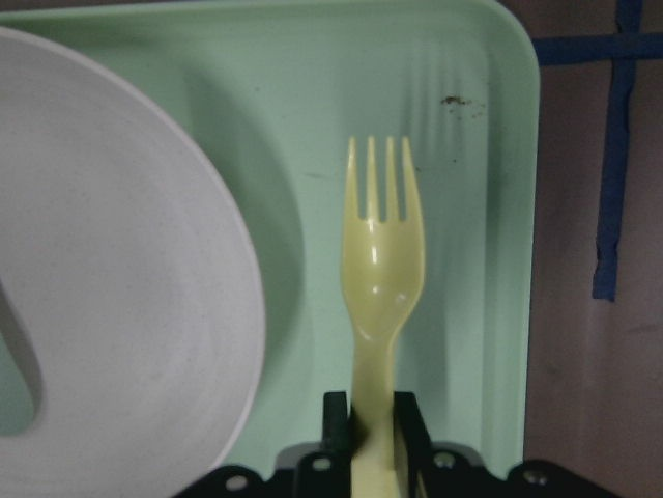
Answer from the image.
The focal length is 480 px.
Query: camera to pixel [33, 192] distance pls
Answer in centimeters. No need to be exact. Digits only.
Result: 19
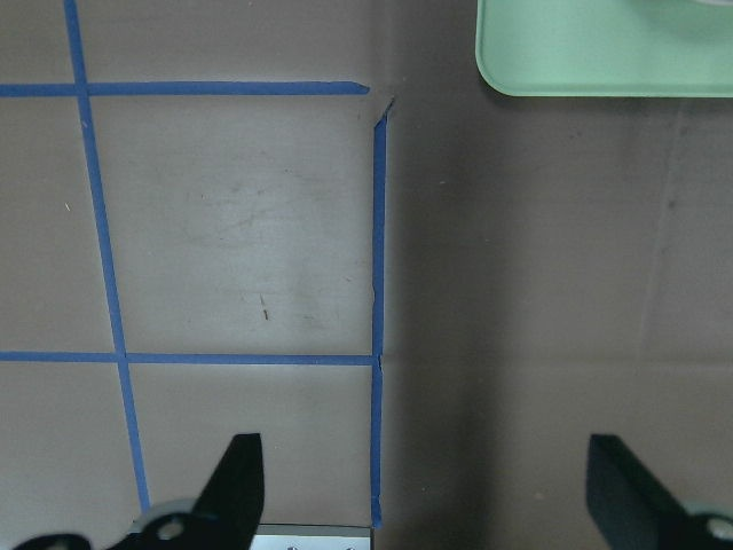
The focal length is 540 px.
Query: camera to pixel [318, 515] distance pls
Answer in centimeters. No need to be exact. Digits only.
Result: 56
